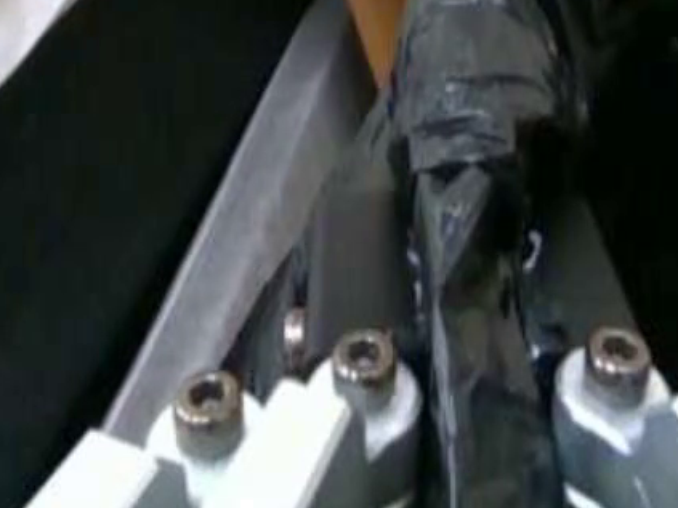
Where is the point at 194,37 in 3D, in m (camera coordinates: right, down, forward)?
(-0.094, -0.107, 0.508)

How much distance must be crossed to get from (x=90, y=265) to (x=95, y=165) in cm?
4.1

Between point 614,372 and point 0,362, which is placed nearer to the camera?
point 614,372

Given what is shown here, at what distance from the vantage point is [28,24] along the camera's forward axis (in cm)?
34.1

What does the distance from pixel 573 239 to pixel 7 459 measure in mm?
324

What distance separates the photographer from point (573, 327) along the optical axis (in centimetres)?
10.1

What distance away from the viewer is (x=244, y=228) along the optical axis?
1.598ft

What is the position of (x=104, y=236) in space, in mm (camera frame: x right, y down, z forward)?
(-128, -8, 433)

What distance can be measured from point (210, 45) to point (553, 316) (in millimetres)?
447

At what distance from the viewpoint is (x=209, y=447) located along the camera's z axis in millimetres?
90

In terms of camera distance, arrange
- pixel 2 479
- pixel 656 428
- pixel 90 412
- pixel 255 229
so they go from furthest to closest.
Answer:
pixel 255 229 > pixel 90 412 > pixel 2 479 > pixel 656 428

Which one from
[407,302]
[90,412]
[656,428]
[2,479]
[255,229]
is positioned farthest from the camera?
[255,229]

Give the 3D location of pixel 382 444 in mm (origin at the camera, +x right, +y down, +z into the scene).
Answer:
(5, 16, 92)

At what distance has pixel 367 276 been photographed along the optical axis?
10.9 centimetres

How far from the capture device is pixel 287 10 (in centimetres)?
59.4

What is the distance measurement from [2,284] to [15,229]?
21 mm

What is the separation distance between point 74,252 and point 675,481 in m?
0.373

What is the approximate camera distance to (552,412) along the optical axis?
9.7cm

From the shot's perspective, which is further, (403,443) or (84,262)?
(84,262)

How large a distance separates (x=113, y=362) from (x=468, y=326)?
1.183 feet

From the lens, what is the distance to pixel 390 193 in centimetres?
12.0

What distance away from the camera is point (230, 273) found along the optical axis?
0.463m

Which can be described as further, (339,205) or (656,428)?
(339,205)
